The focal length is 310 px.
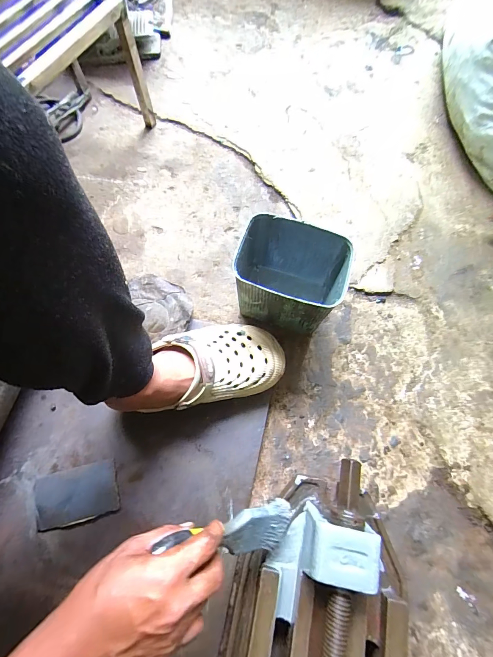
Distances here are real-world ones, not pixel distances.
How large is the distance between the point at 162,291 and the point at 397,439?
1.585 feet

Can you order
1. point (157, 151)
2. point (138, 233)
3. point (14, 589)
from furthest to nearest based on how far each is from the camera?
point (157, 151), point (138, 233), point (14, 589)

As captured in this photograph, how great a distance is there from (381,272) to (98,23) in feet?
2.301

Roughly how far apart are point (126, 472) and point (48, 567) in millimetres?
156

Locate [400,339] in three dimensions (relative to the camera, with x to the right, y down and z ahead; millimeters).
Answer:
(279, 20, 571)

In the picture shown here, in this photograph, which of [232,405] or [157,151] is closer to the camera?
[232,405]

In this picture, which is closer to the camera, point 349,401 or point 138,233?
point 349,401

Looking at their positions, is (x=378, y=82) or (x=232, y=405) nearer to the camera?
(x=232, y=405)

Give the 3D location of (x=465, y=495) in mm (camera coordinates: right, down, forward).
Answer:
(335, 256, 481)

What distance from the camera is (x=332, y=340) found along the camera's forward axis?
1.877ft

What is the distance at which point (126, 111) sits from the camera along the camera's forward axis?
2.554 ft

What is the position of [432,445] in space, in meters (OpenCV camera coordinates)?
(0.301, 0.191, 0.510)

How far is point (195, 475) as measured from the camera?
0.480 meters

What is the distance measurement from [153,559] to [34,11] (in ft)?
3.185

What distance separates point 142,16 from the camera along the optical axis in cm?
80.7

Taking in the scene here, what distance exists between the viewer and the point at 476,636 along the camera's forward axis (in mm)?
433

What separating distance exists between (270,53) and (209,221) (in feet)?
1.721

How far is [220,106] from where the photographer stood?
0.760 meters

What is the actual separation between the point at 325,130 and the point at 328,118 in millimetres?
32

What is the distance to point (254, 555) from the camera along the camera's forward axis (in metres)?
0.438

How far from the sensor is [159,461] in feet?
1.603

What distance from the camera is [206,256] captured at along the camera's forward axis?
24.82 inches

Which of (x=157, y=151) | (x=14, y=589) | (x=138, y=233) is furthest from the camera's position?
(x=157, y=151)
